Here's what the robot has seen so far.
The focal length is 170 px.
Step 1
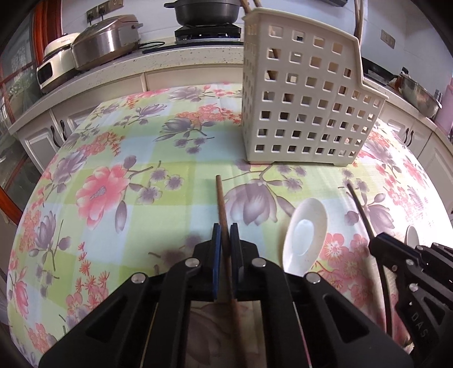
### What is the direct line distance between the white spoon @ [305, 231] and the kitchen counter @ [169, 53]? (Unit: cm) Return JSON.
{"result_cm": 39.3}

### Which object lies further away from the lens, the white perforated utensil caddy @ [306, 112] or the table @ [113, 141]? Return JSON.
{"result": "table"}

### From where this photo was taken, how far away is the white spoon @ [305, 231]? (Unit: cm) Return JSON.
{"result_cm": 12.8}

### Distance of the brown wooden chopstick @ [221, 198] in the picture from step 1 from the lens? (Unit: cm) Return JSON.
{"result_cm": 15.1}

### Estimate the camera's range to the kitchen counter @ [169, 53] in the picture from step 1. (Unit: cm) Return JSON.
{"result_cm": 27.6}

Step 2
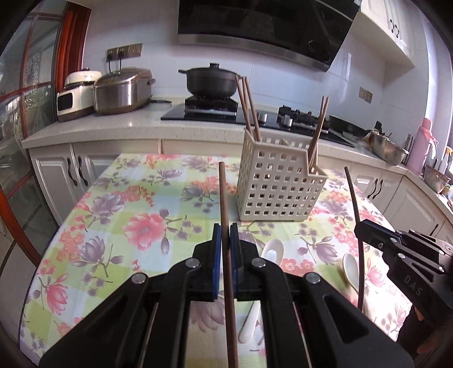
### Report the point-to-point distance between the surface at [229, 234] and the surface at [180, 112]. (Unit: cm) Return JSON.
{"result_cm": 60.4}

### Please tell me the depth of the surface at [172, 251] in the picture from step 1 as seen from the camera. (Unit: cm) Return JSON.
{"result_cm": 12.3}

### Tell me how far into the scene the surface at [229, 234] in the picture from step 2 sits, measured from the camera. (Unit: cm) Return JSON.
{"result_cm": 11.4}

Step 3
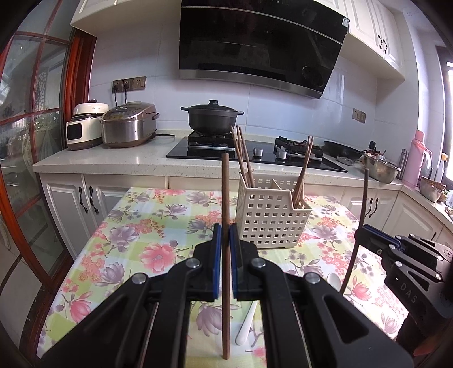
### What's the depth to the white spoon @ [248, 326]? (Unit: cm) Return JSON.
{"result_cm": 19.9}

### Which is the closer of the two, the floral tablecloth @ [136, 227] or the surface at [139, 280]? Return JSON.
{"result": "surface at [139, 280]"}

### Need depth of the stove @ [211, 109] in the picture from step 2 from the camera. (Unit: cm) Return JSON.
{"result_cm": 65.4}

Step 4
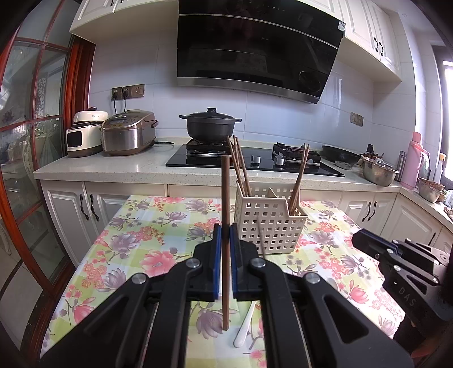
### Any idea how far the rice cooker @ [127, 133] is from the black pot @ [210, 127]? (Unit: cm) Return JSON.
{"result_cm": 38.4}

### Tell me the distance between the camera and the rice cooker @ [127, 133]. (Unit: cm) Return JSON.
{"result_cm": 68.5}

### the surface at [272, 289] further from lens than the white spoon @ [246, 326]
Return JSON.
{"result": false}

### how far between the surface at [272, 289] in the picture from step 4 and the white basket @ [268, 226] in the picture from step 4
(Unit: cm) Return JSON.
{"result_cm": 28.3}

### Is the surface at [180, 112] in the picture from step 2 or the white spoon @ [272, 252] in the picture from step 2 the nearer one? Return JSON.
{"result": "white spoon @ [272, 252] in the picture from step 2"}

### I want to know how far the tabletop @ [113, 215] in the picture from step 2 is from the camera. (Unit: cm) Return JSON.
{"result_cm": 27.6}

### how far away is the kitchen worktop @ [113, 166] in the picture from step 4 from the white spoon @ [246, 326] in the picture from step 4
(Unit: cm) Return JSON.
{"result_cm": 67.8}

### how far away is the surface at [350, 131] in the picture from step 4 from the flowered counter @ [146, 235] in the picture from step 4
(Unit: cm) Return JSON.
{"result_cm": 157.0}

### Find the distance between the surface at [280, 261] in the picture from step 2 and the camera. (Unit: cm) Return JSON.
{"result_cm": 24.3}

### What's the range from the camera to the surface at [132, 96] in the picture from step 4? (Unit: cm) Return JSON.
{"result_cm": 92.8}

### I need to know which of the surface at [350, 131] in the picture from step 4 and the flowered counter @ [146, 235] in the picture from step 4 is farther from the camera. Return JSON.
{"result": "surface at [350, 131] in the picture from step 4"}

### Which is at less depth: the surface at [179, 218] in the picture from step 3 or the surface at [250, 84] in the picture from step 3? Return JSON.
{"result": "surface at [179, 218] in the picture from step 3"}

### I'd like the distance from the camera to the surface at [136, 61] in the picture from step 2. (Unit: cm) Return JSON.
{"result_cm": 75.8}

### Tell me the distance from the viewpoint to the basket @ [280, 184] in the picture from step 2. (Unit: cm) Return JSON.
{"result_cm": 26.8}

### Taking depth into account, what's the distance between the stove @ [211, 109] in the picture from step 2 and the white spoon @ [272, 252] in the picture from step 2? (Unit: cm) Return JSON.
{"result_cm": 58.8}

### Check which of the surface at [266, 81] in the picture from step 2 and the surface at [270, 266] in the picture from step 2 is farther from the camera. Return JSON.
{"result": "surface at [266, 81] in the picture from step 2"}

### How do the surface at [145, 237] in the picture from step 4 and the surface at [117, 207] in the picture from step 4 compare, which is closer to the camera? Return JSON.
{"result": "surface at [145, 237] in the picture from step 4"}

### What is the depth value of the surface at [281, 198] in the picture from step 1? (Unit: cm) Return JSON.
{"result_cm": 15.6}

